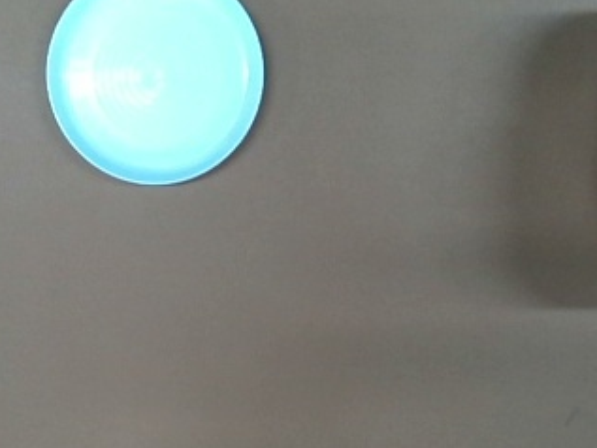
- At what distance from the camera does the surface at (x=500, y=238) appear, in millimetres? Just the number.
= 687
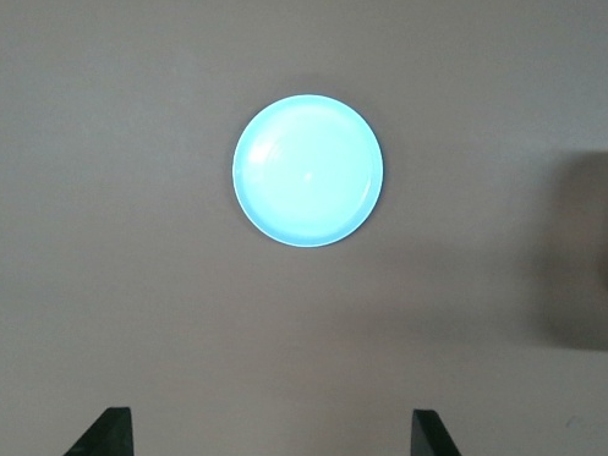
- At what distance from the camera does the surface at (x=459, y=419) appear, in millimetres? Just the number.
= 638
